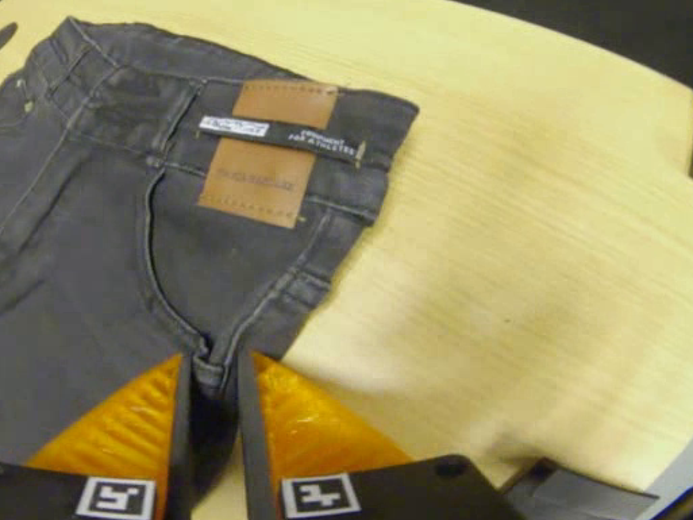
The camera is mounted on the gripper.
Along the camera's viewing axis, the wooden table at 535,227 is 14 centimeters out.
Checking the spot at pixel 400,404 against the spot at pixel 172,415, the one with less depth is the spot at pixel 172,415.
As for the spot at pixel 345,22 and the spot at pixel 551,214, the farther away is the spot at pixel 345,22.
